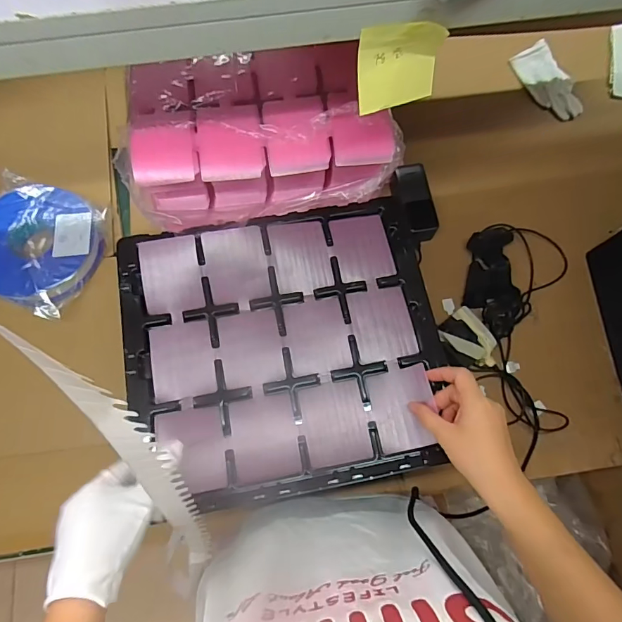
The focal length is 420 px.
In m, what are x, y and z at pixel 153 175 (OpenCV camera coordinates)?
(-0.187, -0.160, 0.499)

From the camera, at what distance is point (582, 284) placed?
714 mm

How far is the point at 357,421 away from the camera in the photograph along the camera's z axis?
1.592 ft

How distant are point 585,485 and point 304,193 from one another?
941mm

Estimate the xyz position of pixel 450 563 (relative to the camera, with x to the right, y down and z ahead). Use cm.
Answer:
(9.8, 17.7, 29.6)

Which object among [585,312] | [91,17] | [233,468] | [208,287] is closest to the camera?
[91,17]

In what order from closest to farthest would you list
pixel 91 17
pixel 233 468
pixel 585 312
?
1. pixel 91 17
2. pixel 233 468
3. pixel 585 312

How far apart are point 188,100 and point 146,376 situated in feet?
1.112

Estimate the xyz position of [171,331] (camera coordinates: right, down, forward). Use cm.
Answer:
(-16.7, 2.5, 50.7)

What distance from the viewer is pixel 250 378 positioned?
499mm

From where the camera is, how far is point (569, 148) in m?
0.796

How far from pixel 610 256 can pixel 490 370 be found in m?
0.266

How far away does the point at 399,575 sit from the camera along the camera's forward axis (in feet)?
1.013

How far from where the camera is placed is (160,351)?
500mm

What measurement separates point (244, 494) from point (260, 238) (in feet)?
0.961

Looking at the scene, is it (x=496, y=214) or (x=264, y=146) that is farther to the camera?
(x=496, y=214)

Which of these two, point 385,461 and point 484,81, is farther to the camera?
point 484,81

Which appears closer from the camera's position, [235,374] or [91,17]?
[91,17]

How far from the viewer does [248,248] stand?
1.681 ft

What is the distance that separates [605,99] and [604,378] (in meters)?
0.532

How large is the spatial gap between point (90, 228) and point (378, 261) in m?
0.493

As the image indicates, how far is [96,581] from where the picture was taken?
0.337m

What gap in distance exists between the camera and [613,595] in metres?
0.343
